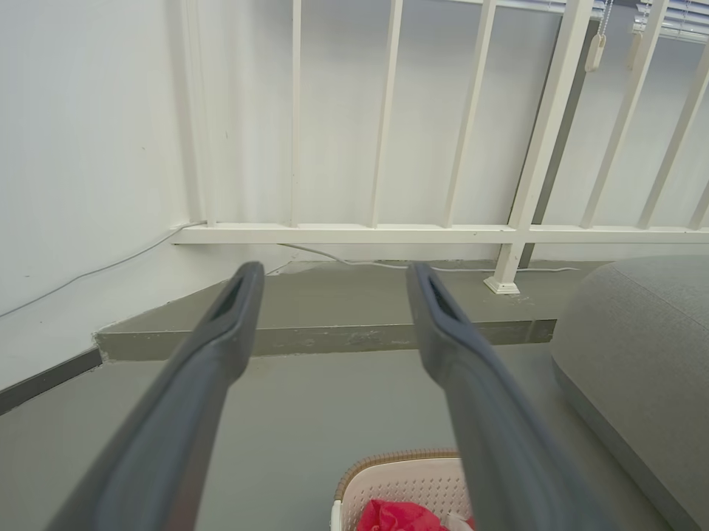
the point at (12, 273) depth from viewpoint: 534 millimeters
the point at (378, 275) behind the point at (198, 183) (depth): 282 millimeters
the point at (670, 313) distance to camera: 533 millimeters
